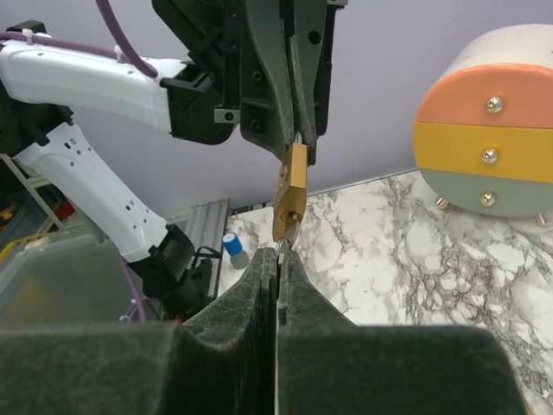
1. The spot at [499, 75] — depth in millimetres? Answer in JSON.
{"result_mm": 447}
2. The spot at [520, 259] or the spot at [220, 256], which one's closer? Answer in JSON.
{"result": "spot at [520, 259]"}
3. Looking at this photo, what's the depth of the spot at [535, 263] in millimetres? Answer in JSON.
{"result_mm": 503}
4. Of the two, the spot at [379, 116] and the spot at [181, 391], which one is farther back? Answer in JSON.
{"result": "spot at [379, 116]"}
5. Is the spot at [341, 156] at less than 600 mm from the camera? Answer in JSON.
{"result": false}
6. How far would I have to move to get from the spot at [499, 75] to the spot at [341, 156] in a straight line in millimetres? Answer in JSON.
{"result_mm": 383}
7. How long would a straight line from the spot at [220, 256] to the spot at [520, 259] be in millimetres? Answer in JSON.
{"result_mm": 492}
